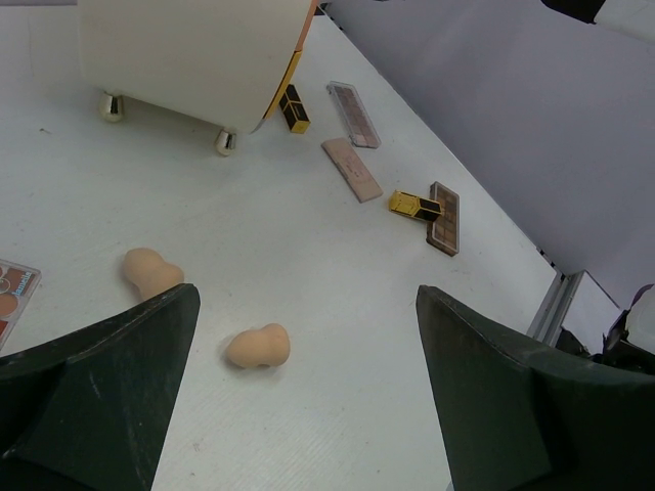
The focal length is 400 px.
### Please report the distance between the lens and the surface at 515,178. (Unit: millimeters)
~763 millimeters.

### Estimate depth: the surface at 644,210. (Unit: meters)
~0.663 meters.

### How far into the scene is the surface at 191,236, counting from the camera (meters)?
~0.410 meters.

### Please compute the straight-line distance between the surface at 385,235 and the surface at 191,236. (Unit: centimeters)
~26.1 centimeters.

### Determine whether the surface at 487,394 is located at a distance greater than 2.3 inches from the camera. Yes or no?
Yes.

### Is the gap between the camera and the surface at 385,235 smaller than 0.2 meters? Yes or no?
No.

